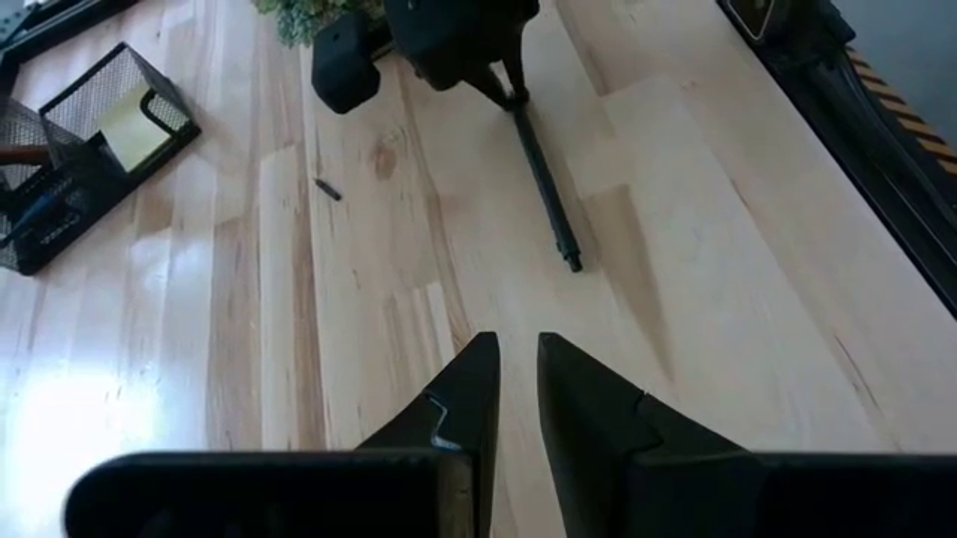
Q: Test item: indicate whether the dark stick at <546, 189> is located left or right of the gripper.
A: right
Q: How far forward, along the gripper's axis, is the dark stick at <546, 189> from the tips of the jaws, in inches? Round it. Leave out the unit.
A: 8
